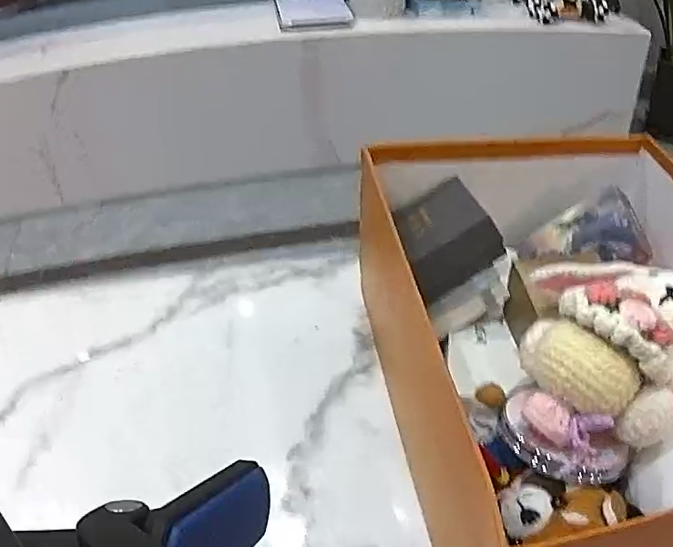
| white marble table (x, y) | [60, 389] |
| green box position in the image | No green box in view. |
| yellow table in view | N. |
| the printed packet distance from lens | 444 mm. |
| nearer to lens (the point at [154, 48] / the point at [207, 335]) | The point at [207, 335]. |
| pixel of the crocheted white bunny | [625, 339] |
| the point at [672, 44] / the point at [461, 458] distance | 1586 mm. |
